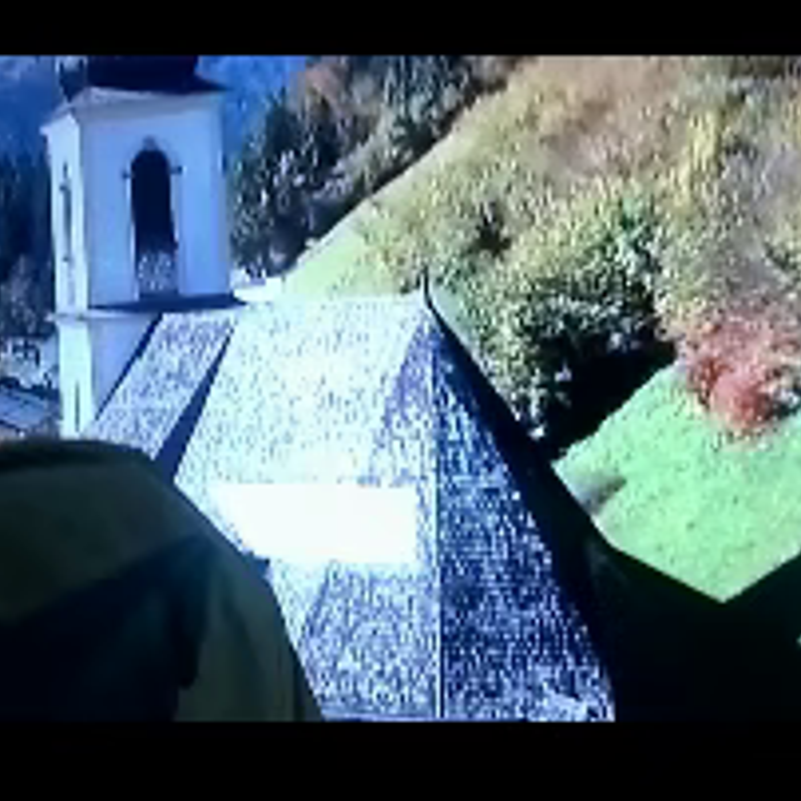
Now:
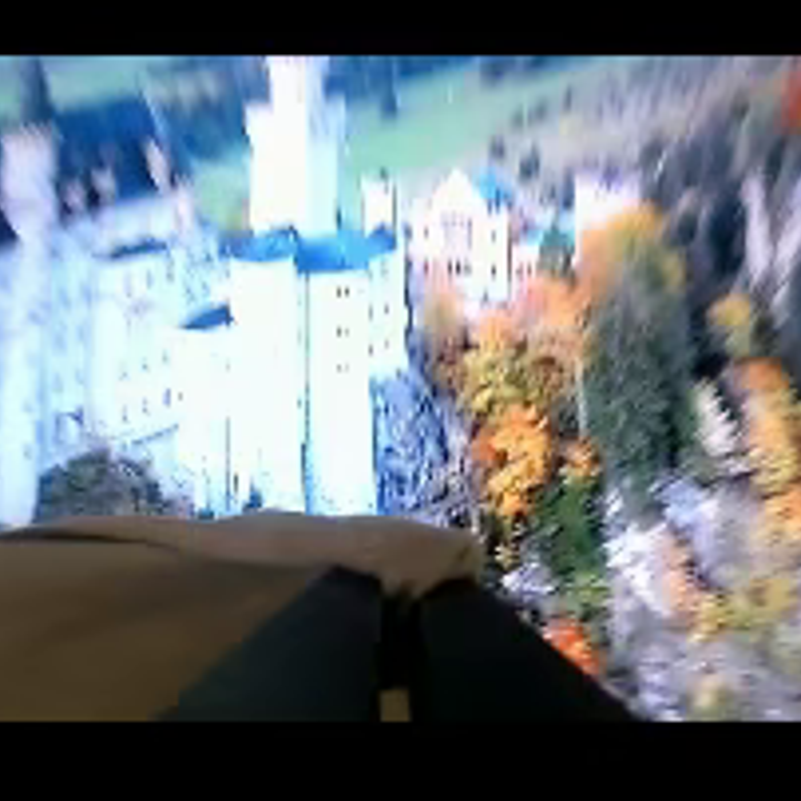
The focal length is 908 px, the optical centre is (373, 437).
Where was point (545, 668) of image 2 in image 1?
on the gripper
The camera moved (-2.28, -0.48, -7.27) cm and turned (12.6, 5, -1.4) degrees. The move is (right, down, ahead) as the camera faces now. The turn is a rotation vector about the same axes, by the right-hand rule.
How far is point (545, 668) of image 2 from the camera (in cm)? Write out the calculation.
Same point in image 1: it moves with the camera, so can't triangulate
Estimated depth ≈ 11.0 cm
